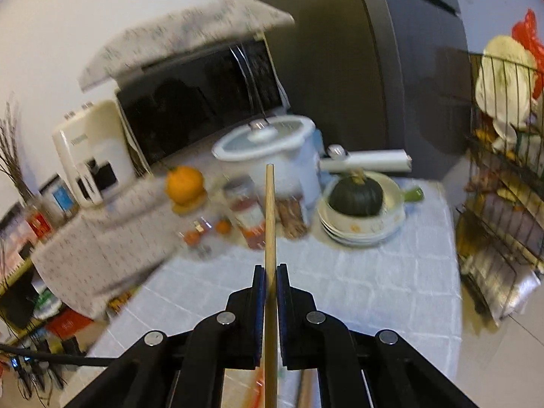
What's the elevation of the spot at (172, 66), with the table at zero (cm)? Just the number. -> 41
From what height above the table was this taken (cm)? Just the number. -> 33
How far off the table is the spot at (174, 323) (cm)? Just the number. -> 0
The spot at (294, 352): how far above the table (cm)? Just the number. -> 25
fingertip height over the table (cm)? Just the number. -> 22
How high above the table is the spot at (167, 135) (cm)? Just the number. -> 24
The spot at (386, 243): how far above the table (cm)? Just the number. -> 0
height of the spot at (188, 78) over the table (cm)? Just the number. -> 36
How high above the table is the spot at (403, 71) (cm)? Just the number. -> 26
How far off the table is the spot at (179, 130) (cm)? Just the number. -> 24
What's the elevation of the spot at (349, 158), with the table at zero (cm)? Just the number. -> 10
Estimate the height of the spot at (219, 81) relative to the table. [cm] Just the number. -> 32
